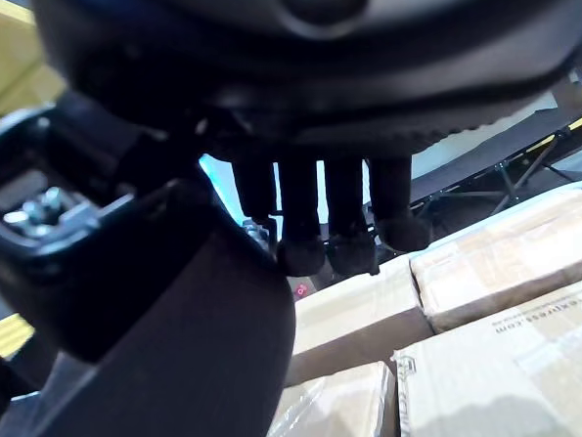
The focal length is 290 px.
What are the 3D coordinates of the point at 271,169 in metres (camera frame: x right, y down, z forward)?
(-0.007, -0.017, 0.102)

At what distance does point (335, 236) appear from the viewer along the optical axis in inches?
4.17

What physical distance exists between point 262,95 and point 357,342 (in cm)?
30.5

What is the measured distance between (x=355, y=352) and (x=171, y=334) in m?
0.290

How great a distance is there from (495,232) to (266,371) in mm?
398

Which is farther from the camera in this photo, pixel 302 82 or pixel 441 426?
pixel 441 426

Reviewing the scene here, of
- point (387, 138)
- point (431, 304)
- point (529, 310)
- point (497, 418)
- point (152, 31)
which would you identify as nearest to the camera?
point (152, 31)

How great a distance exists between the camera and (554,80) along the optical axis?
5.5cm

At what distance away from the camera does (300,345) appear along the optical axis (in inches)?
13.22

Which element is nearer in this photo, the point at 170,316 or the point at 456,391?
the point at 170,316

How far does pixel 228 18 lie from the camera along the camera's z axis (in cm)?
4.4

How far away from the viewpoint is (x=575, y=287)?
23.7 cm

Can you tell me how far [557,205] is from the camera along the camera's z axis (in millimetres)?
335

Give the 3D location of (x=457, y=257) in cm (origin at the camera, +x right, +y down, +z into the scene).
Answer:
(20.7, 4.9, 36.5)

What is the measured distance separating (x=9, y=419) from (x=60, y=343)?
1.8cm

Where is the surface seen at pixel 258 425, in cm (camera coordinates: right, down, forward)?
(-0.7, 4.8, 6.8)

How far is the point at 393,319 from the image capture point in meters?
0.302

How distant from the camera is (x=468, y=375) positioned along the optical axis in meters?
0.220

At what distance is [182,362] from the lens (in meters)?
0.057

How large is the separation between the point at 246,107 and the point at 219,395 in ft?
0.191

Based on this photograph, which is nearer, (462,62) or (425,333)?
(462,62)

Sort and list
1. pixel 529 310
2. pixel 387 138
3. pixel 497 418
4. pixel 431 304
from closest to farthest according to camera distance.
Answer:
pixel 387 138
pixel 497 418
pixel 529 310
pixel 431 304
